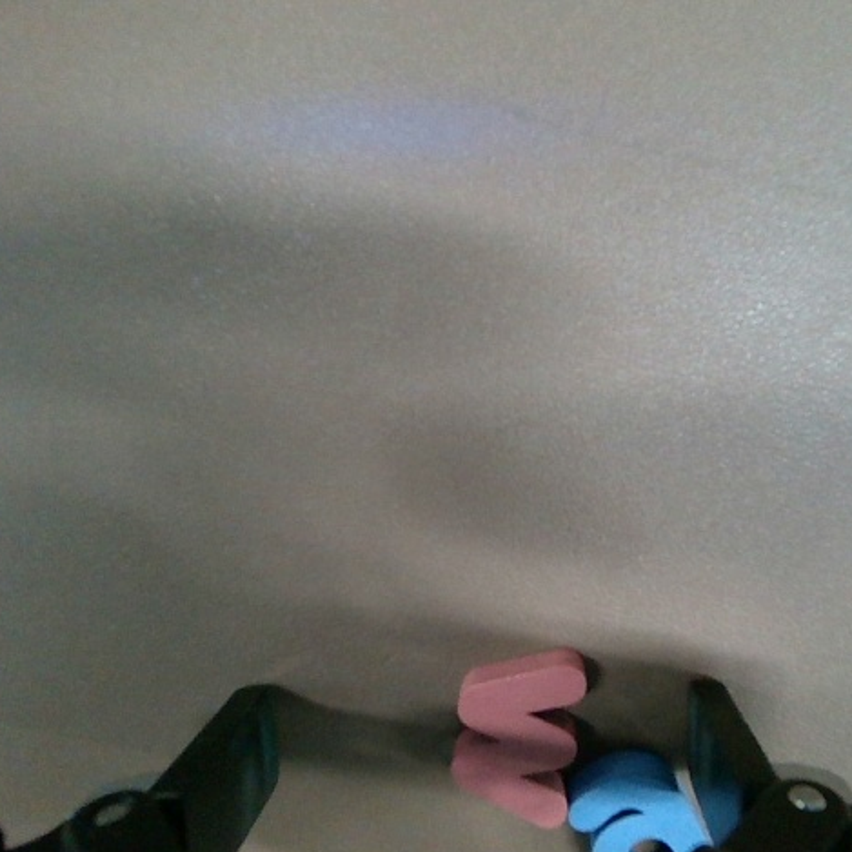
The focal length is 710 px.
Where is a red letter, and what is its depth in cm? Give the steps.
Pixel: (524, 733)
Endpoints: (503, 810), (530, 654)
Size in pixels = √((530 − 503)² + (810 − 654)²) = 158 px
True size ≈ 3.3 cm
Depth = focal length × true size ÷ size in pixels = 710 × 3.3 ÷ 158 = 14.8 cm
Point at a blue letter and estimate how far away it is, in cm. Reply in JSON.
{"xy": [642, 816], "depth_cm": 13.8}
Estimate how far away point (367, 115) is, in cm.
12.4
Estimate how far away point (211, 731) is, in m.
0.128
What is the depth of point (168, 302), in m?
0.130
